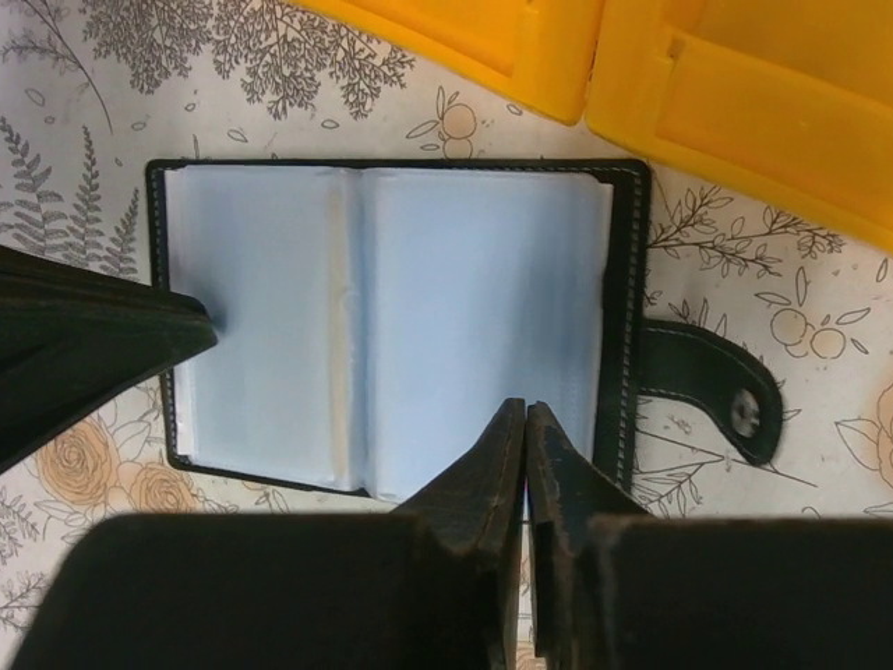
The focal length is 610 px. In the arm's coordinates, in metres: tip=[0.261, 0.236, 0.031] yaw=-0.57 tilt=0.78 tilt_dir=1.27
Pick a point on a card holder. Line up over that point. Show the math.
Card holder: at (669, 362)
Where the gripper would land: (547, 396)
Gap right in the image ~ 0.033 m
Gap up in the image ~ 0.009 m
Image right, in the arm's axes = (cos(yaw), sin(yaw)) = (cos(-0.57), sin(-0.57)) = (0.842, -0.540)
Image up, in the arm's axes = (-sin(yaw), cos(yaw)) = (0.540, 0.842)
Move = gap right * image right + gap up * image up = 0.033 * (0.842, -0.540) + 0.009 * (0.540, 0.842) = (0.033, -0.010) m
New position = tip + move = (0.261, 0.236) + (0.033, -0.010) = (0.294, 0.226) m
Length of the move = sqrt(0.033**2 + (-0.010)**2) = 0.034 m
Lined up already (within 0.02 m)? 0.034 >= 0.02, so no
